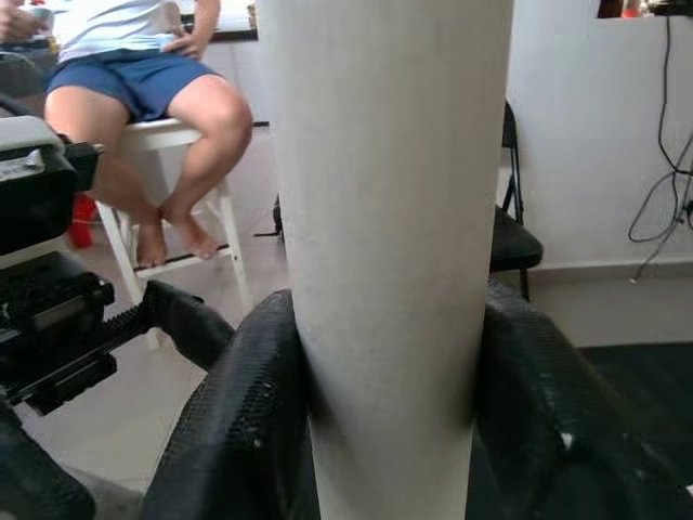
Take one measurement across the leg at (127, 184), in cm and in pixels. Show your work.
Real size ~ 41.6 cm
Edges: (70, 86), (165, 248)
Size in the image = sqrt((165 - 70)**2 + (248 - 86)**2) = 188 px
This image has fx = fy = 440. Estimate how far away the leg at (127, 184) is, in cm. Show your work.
Distance from the camera = focal length * real size / size in the image = 440 * 41.6 / 188 = 97.4 cm
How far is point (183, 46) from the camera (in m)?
1.02
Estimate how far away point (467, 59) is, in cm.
5.5
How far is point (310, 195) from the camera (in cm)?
6.1
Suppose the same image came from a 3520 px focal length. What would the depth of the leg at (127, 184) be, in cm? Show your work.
Distance from the camera = focal length * real size / size in the image = 3520 * 41.6 / 188 = 778.9 cm
